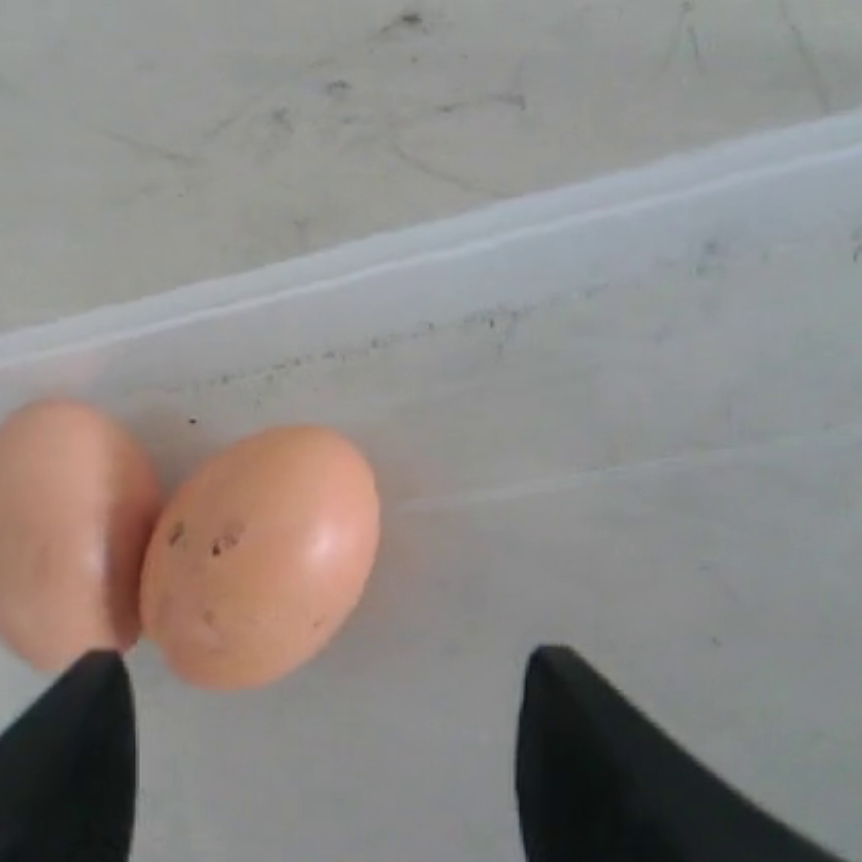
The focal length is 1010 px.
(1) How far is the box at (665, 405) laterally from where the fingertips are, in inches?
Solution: Right 2.7 in.
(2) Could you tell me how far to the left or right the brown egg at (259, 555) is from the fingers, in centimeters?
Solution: Left 1.1 cm.
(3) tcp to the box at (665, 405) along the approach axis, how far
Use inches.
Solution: About 3.5 in.
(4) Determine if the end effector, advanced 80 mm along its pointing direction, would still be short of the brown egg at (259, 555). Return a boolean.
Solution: False
